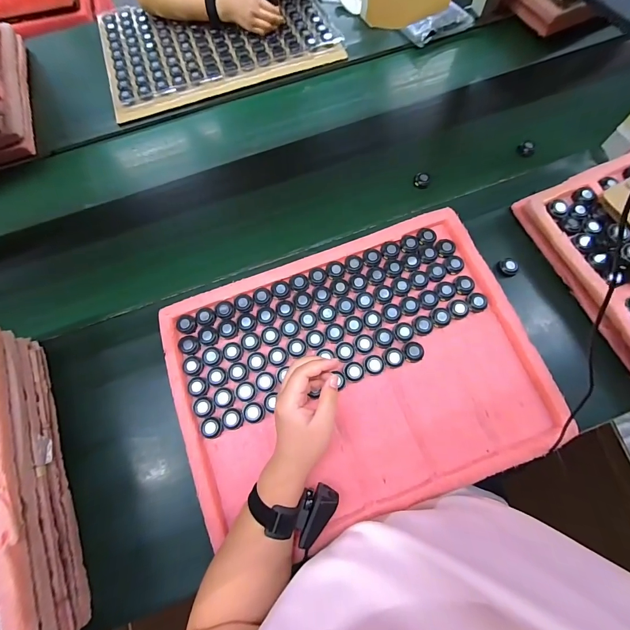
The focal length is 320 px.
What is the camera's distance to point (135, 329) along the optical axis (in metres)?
0.535

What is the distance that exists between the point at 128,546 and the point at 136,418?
17.4 cm

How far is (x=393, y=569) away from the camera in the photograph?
0.271 metres

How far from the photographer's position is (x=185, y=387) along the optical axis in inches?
18.23

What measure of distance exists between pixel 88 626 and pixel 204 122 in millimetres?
829

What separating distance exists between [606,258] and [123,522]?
0.795m

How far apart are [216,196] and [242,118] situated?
0.570 ft

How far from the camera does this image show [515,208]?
534 mm

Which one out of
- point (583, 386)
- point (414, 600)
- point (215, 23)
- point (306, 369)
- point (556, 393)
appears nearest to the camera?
point (414, 600)

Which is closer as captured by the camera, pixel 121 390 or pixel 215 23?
pixel 121 390

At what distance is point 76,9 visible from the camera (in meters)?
0.901

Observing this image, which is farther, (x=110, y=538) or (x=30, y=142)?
(x=30, y=142)

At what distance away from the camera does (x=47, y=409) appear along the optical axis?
45.7 centimetres

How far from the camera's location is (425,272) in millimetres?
506

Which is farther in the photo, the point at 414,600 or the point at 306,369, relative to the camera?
the point at 306,369

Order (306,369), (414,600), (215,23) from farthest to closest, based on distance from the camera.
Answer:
(215,23)
(306,369)
(414,600)

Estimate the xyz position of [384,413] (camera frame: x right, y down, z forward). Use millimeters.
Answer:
(99, 139, 455)

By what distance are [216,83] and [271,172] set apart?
22.8 centimetres

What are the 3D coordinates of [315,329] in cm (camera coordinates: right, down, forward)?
(0.1, 2.2, 48.4)

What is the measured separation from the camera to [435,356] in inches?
18.71

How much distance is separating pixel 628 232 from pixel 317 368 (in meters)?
0.488

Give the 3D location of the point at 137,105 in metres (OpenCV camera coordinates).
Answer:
(-0.373, -0.442, 0.677)

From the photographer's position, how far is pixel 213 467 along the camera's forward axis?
439mm
